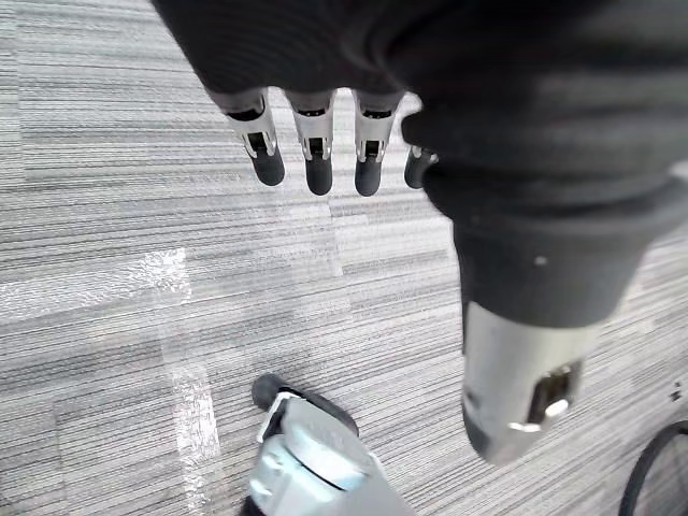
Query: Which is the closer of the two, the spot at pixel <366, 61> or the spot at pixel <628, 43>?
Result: spot at pixel <628, 43>
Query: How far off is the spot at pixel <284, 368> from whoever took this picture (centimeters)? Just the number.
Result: 54.1
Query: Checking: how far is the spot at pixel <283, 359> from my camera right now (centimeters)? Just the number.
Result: 54.1
